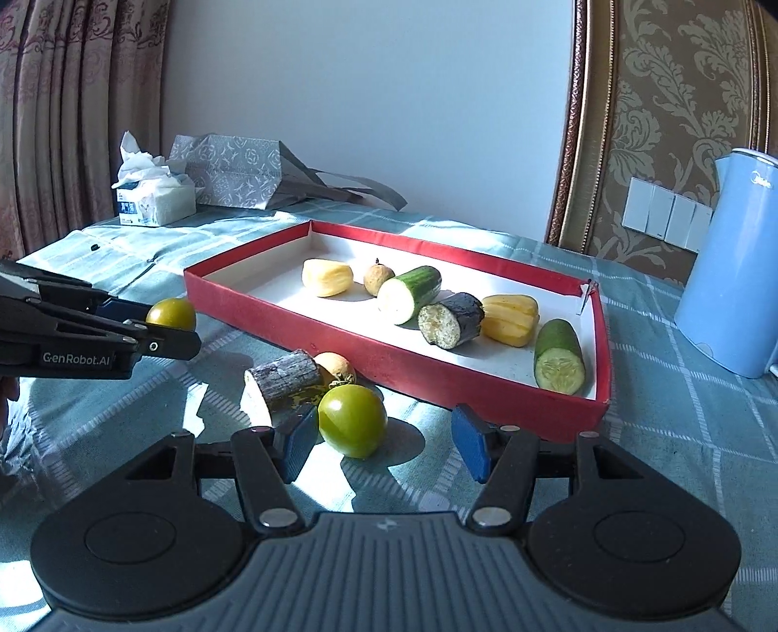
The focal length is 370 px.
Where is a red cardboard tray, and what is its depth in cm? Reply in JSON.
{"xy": [241, 299], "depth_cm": 23.5}
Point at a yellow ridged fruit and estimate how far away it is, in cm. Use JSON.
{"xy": [325, 277], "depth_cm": 29.5}
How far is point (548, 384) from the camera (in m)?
0.208
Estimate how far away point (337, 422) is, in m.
0.146
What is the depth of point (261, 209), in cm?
52.4
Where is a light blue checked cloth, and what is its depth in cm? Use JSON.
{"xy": [684, 407], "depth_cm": 20.6}
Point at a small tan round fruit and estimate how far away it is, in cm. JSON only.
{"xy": [379, 272], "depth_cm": 30.2}
